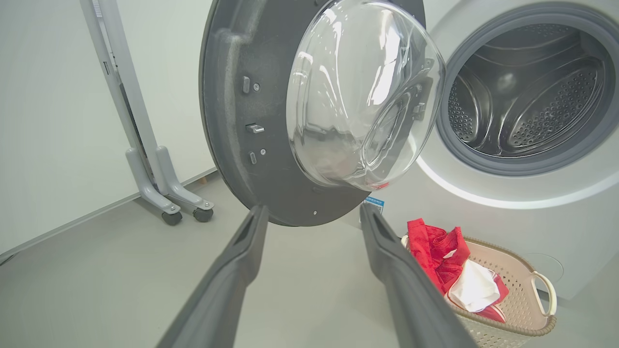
More than 1000 millimetres between the camera and the spot at (479, 231)?
No.

Between the spot at (202, 235) and the spot at (311, 311), which is at greater depth?
The spot at (202, 235).

Find the depth of the spot at (160, 297). No need to be exact. Say it as you would aloud.
Five hundred twenty-one millimetres.

Tell me how far into the scene the spot at (327, 321) sits, measured from the camera. No need to be exact. Say it as you would aloud.
Five hundred fifty-five millimetres.

